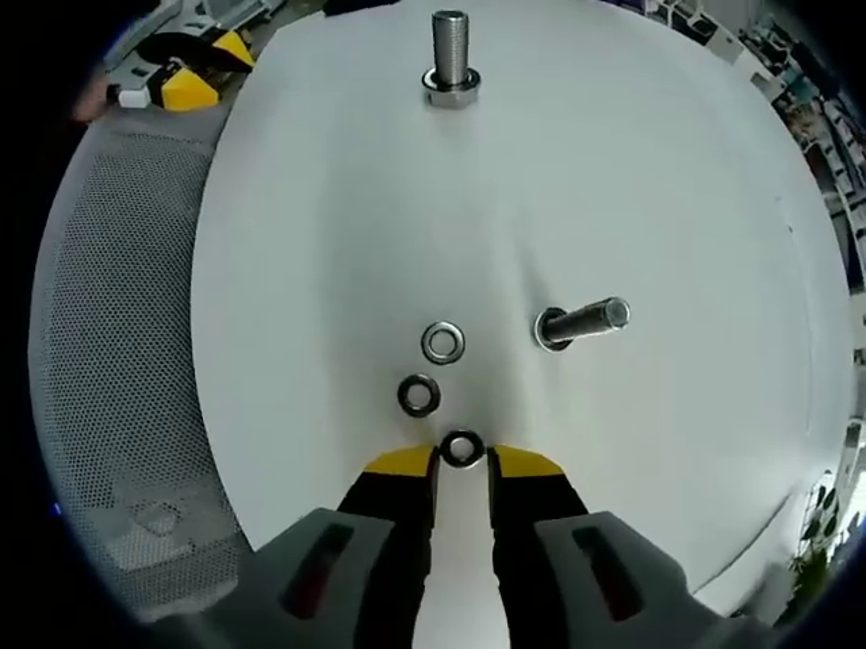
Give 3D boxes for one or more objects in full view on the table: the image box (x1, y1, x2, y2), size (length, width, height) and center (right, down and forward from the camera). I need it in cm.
1. silver metal bolt: [534, 297, 631, 352], [1.9, 1.4, 6.0], [5.2, -0.1, 9.6] cm

